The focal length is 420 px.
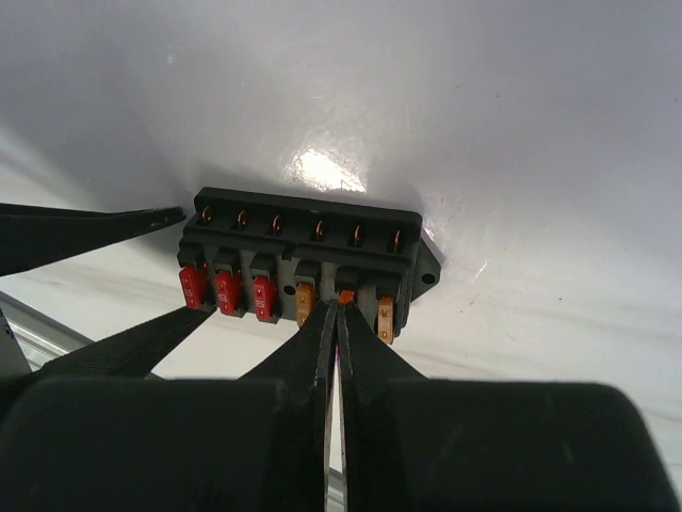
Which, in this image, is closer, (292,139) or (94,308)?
(292,139)

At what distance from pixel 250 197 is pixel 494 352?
0.432 feet

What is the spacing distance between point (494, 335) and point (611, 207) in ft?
0.245

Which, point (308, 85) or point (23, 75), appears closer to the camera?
point (308, 85)

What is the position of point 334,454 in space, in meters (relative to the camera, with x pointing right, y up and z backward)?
(-0.007, -0.140, -0.298)

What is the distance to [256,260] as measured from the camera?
158 mm

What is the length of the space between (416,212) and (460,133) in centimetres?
3.4

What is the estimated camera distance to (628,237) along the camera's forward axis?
0.147 m

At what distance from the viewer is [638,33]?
0.112 m

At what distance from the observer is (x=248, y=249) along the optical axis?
0.159 metres

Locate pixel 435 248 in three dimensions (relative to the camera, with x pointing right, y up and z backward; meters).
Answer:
(0.037, 0.004, -0.169)

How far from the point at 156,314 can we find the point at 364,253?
151mm

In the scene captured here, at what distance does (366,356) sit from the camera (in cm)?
9.2

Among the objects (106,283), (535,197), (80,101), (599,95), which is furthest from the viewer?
(106,283)

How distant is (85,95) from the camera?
0.165 metres

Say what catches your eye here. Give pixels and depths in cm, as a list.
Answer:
- orange fuse [345,297]: 15.1 cm

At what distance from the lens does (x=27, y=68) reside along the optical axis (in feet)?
0.537

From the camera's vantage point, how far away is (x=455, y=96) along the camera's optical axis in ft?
0.435
